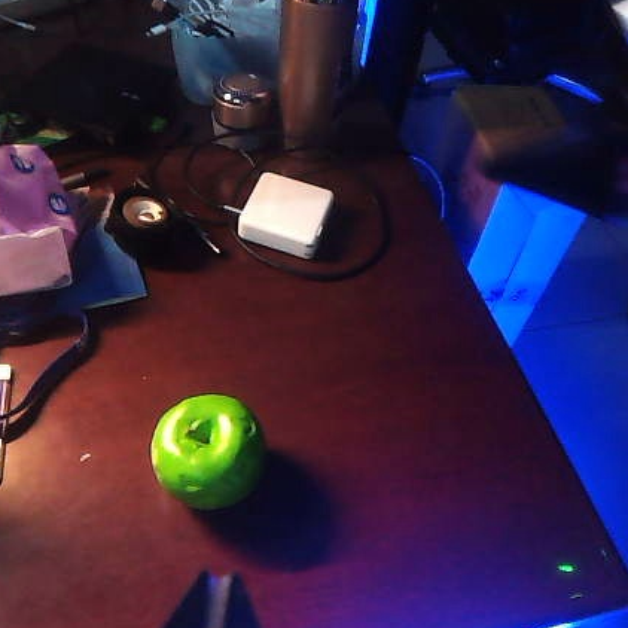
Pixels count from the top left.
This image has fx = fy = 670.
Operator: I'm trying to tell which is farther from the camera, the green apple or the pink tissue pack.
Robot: the pink tissue pack
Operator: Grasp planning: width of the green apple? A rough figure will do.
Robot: 79 millimeters
